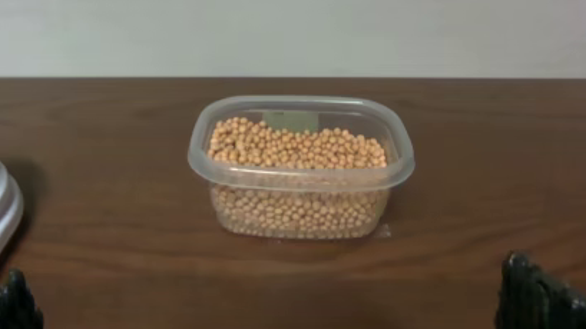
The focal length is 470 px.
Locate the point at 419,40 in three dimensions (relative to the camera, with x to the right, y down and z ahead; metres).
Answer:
(0.162, -0.160, 0.609)

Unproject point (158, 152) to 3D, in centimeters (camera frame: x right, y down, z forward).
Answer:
(-13.5, -1.2, 45.6)

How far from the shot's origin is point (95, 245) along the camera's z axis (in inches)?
13.55

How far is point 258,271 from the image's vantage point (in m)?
0.33

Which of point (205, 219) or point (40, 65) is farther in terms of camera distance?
point (40, 65)

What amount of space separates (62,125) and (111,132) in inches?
2.39

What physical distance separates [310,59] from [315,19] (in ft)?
0.17

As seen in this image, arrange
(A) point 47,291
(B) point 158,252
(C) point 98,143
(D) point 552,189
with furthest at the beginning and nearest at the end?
1. (C) point 98,143
2. (D) point 552,189
3. (B) point 158,252
4. (A) point 47,291

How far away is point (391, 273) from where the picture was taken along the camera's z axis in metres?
0.34

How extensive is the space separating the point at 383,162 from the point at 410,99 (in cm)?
23.4

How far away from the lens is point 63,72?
59.5 centimetres

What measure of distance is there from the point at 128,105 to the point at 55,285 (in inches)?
10.95

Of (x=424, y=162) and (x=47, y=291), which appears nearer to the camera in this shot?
(x=47, y=291)

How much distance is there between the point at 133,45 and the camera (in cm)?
58.3

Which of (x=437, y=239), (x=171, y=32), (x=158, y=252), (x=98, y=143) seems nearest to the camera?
(x=158, y=252)

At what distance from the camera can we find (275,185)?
310 millimetres

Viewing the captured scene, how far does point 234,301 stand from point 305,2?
1.301 feet

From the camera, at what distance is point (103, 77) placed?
0.60 meters

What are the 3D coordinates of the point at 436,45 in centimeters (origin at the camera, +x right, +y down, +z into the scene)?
(18.5, -15.6, 61.4)

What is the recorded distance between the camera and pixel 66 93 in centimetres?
56.1

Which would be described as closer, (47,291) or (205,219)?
(47,291)

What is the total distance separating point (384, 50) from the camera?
24.11 inches

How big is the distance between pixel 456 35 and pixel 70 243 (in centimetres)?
51.4
